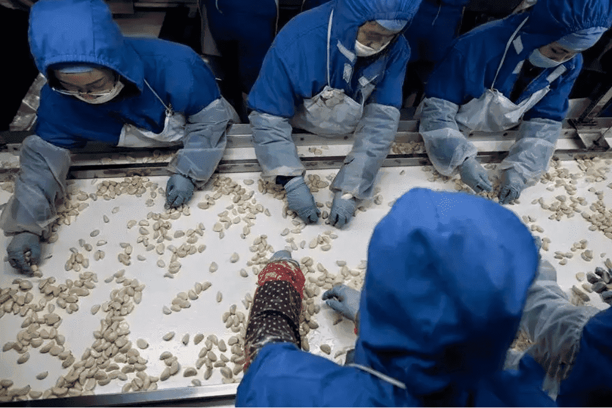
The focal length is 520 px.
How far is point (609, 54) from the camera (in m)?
1.673
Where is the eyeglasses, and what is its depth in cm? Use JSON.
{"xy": [87, 92], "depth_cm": 119.8}
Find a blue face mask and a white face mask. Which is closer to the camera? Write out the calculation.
Blue face mask: pixel (542, 60), depth ≈ 136.3 cm
White face mask: pixel (104, 97), depth ≈ 122.3 cm
Compare the depths: 122.3 < 136.3
Answer: white face mask
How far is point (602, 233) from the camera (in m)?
1.438
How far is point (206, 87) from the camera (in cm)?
138.4
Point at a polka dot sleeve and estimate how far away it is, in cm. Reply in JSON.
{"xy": [275, 308], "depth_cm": 114.2}
